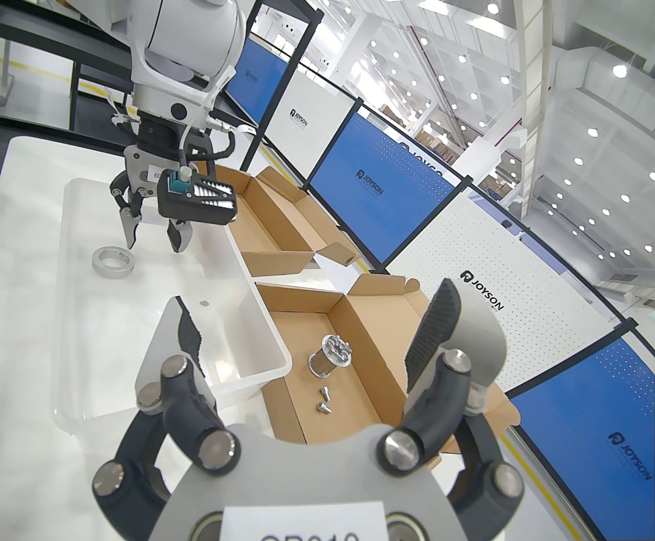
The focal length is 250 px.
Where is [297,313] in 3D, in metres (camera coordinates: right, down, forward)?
(-0.045, 0.089, 0.468)

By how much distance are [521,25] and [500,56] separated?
888 millimetres

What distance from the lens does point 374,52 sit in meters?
5.185

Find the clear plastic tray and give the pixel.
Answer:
(240, 379)

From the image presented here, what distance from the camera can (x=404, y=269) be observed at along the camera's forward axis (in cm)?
230.1

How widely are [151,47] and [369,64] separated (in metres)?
6.808

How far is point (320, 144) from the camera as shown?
3.481 meters

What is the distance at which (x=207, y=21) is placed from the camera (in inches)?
7.98

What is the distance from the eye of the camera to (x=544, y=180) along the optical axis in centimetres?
512.0

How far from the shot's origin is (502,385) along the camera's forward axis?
1671mm

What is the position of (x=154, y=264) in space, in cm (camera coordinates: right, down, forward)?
(-24.9, -0.5, 36.3)

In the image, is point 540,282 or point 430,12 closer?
point 540,282

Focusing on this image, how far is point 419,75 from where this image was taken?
5.126 m

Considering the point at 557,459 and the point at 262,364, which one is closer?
the point at 262,364

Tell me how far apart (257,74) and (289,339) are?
4756 mm

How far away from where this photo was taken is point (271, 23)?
4331 mm

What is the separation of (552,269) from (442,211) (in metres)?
0.905

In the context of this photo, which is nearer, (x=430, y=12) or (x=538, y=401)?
(x=538, y=401)
